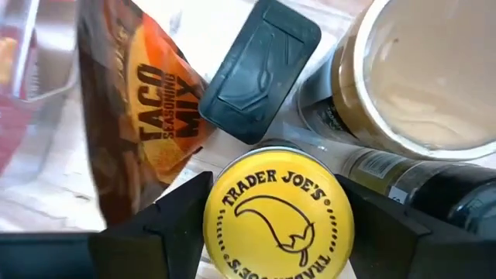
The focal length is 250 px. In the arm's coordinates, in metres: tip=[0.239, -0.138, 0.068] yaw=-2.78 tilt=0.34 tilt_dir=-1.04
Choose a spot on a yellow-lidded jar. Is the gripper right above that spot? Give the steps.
Yellow-lidded jar: at (280, 219)
Where the gripper would land: (272, 183)
Gap right in the image ≈ 0.000 m
Gap up in the image ≈ -0.004 m
Image right, in the arm's axes = (cos(yaw), sin(yaw)) = (cos(-2.78), sin(-2.78)) = (-0.935, -0.354)
Image up, in the arm's axes = (-sin(yaw), cos(yaw)) = (0.354, -0.935)
Move = gap right × image right + gap up × image up = 0.000 × (-0.935, -0.354) + (-0.004) × (0.354, -0.935) = (-0.001, 0.004) m
New position = tip + move = (0.239, -0.138) + (-0.001, 0.004) = (0.238, -0.134) m
Length of the move = √((-0.001)² + 0.004²) = 0.004 m
Lined up (within 0.02 m)? 0.004 < 0.02, so yes
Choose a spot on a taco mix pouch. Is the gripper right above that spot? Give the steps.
Taco mix pouch: at (147, 116)
Where the gripper would land: (272, 183)
Gap right in the image ≈ -0.054 m
Gap up in the image ≈ 0.028 m
Image right, in the arm's axes = (cos(yaw), sin(yaw)) = (cos(-2.78), sin(-2.78)) = (-0.935, -0.354)
Image up, in the arm's axes = (-sin(yaw), cos(yaw)) = (0.354, -0.935)
Move = gap right × image right + gap up × image up = -0.054 × (-0.935, -0.354) + 0.028 × (0.354, -0.935) = (0.060, -0.007) m
New position = tip + move = (0.239, -0.138) + (0.060, -0.007) = (0.299, -0.145) m
Length of the move = √(0.060² + (-0.007)²) = 0.060 m
Lined up (within 0.02 m)? 0.060 ≥ 0.02, so no
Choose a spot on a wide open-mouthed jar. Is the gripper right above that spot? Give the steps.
Wide open-mouthed jar: at (426, 77)
Where the gripper would land: (272, 183)
Gap right in the image ≈ 0.043 m
Gap up in the image ≈ 0.038 m
Image right, in the arm's axes = (cos(yaw), sin(yaw)) = (cos(-2.78), sin(-2.78)) = (-0.935, -0.354)
Image up, in the arm's axes = (-sin(yaw), cos(yaw)) = (0.354, -0.935)
Move = gap right × image right + gap up × image up = 0.043 × (-0.935, -0.354) + 0.038 × (0.354, -0.935) = (-0.027, -0.051) m
New position = tip + move = (0.239, -0.138) + (-0.027, -0.051) = (0.212, -0.189) m
Length of the move = √((-0.027)² + (-0.051)²) = 0.058 m
Lined up (within 0.02 m)? 0.058 ≥ 0.02, so no
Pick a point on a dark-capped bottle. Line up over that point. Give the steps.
Dark-capped bottle: at (446, 187)
Where the gripper would land: (272, 183)
Gap right in the image ≈ 0.062 m
Gap up in the image ≈ 0.002 m
Image right, in the arm's axes = (cos(yaw), sin(yaw)) = (cos(-2.78), sin(-2.78)) = (-0.935, -0.354)
Image up, in the arm's axes = (-sin(yaw), cos(yaw)) = (0.354, -0.935)
Move = gap right × image right + gap up × image up = 0.062 × (-0.935, -0.354) + 0.002 × (0.354, -0.935) = (-0.057, -0.024) m
New position = tip + move = (0.239, -0.138) + (-0.057, -0.024) = (0.182, -0.162) m
Length of the move = √((-0.057)² + (-0.024)²) = 0.062 m
Already lined up (within 0.02 m)? 0.062 ≥ 0.02, so no
